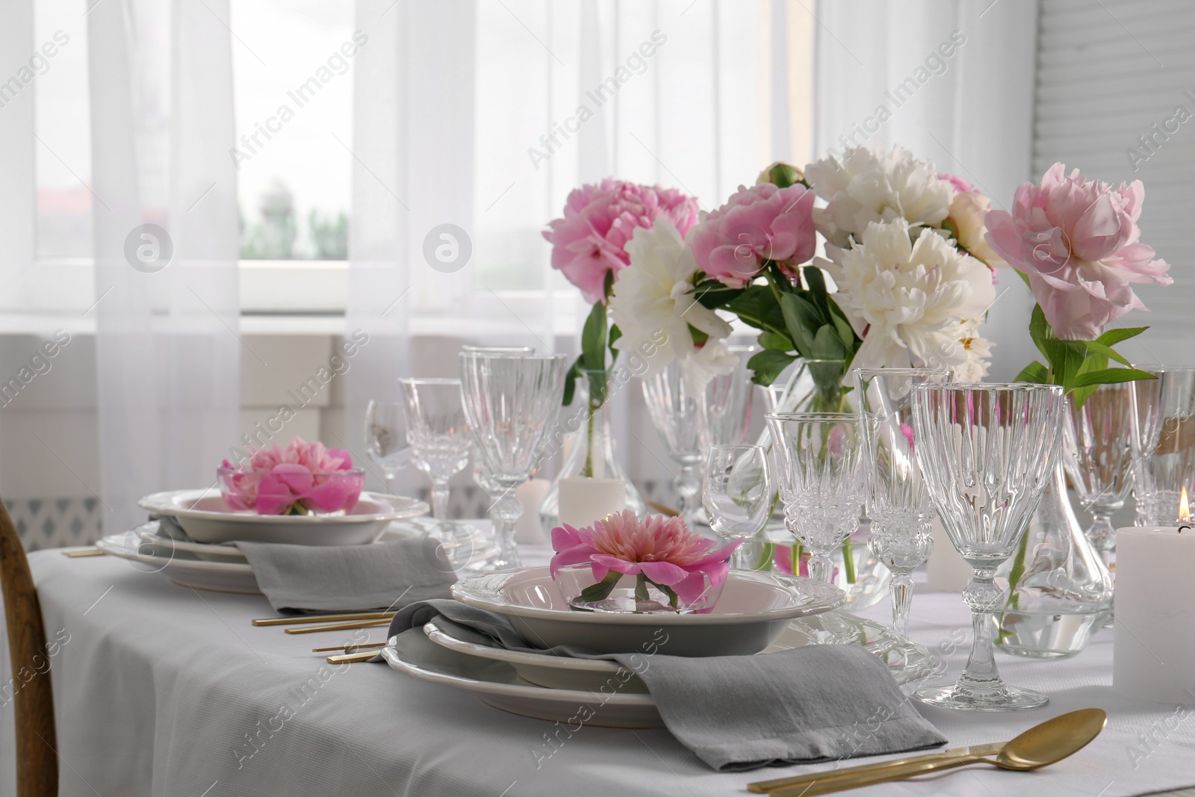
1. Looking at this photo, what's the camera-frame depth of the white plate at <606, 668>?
approximately 91.5 cm
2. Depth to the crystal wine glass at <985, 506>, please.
approximately 97.3 cm
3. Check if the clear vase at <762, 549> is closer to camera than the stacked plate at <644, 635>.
no
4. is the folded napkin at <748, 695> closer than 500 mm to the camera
no
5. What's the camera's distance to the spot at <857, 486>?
approximately 106.7 cm
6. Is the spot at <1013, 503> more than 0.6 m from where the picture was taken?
yes
